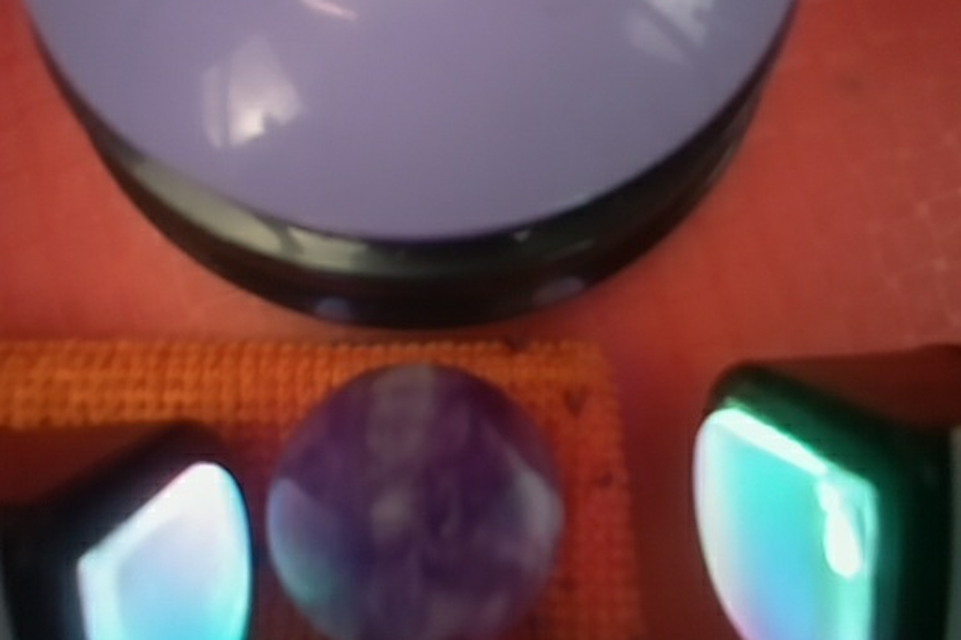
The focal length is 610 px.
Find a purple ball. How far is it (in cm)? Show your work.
Position in the image: (413, 511)
Edge pixels: (283, 584), (540, 445)
Apparent size = √((540 − 283)² + (584 − 445)²) = 292 px
Physical size ≈ 2.3 cm
Depth = focal length × physical size / apparent size = 610 × 2.3 / 292 = 4.8 cm
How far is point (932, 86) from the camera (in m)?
0.084
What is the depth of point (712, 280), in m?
0.079
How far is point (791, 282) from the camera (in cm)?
8.0
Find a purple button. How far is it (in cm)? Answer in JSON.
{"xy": [409, 10], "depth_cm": 4.4}
